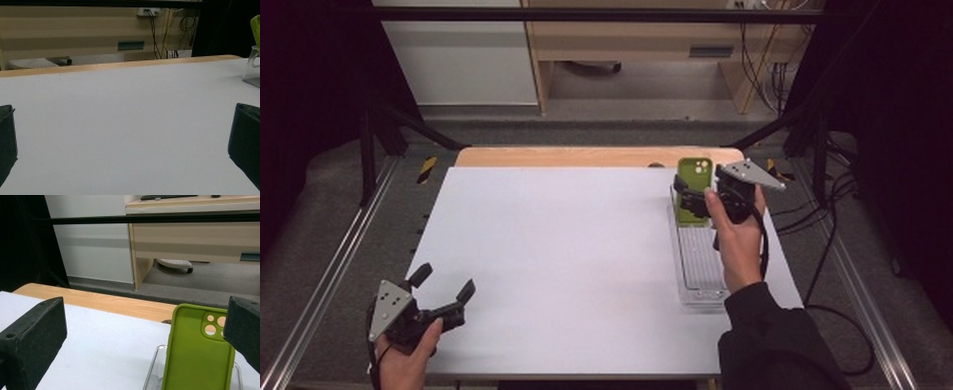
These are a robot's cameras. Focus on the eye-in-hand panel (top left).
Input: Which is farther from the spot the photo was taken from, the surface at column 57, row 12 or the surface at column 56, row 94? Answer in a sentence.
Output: The more distant is the surface at column 57, row 12.
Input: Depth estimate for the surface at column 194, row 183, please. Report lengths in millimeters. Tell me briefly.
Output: Roughly 237 mm.
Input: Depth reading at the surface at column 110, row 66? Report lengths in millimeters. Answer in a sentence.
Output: Its depth is about 591 mm.
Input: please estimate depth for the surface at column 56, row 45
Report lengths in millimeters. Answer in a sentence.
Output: That's 1445 mm.
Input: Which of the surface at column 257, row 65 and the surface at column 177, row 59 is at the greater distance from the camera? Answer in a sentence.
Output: The surface at column 177, row 59 is farther.
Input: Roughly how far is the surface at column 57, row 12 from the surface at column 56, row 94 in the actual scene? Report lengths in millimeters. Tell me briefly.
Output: Approximately 1148 mm.
